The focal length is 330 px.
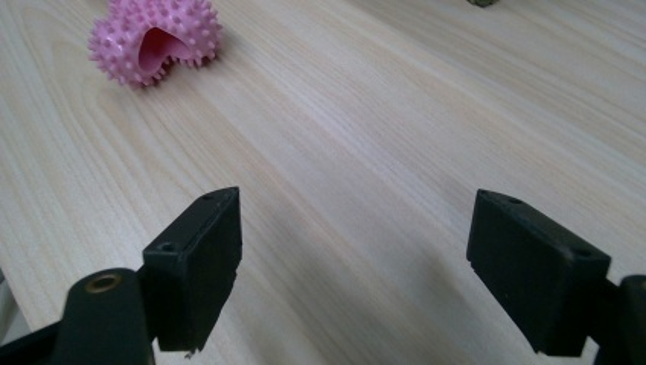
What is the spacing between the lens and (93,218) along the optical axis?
5.44 inches

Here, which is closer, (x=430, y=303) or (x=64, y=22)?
(x=430, y=303)

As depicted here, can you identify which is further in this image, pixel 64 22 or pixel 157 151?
pixel 64 22

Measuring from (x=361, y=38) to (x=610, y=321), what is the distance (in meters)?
0.147

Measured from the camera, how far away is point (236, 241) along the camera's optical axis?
0.297 feet

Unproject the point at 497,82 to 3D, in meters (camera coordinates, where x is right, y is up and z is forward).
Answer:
(0.080, 0.045, 0.150)

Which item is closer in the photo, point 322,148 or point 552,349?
point 552,349

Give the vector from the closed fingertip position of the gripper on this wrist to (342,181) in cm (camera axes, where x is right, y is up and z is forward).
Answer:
(-0.1, 0.7, 2.4)

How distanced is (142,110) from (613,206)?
20.5 centimetres

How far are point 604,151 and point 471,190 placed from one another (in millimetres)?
57

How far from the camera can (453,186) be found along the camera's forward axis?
132 mm

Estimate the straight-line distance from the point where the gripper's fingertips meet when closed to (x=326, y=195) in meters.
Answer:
0.023

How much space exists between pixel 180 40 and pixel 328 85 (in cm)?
7.3

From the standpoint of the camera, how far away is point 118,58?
5.55 inches

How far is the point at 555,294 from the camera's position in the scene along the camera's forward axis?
66mm

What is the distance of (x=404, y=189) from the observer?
0.133 m

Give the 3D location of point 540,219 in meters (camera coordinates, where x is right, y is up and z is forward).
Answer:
(0.050, -0.009, 0.075)

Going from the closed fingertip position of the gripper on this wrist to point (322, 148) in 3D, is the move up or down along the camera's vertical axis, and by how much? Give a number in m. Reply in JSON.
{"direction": "up", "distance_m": 0.021}

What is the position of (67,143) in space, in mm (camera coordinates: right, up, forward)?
(-120, 18, 155)

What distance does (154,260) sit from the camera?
0.207ft

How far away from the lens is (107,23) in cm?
14.4

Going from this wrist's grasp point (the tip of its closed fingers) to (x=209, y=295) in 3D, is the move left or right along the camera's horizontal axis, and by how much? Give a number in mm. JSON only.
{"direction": "left", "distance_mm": 34}

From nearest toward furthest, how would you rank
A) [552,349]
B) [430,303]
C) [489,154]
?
[552,349] → [430,303] → [489,154]

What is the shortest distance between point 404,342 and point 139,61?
160 mm

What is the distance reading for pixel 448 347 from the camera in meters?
0.110

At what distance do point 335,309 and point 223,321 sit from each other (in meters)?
0.041

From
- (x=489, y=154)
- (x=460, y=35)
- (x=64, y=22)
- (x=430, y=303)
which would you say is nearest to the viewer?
(x=430, y=303)
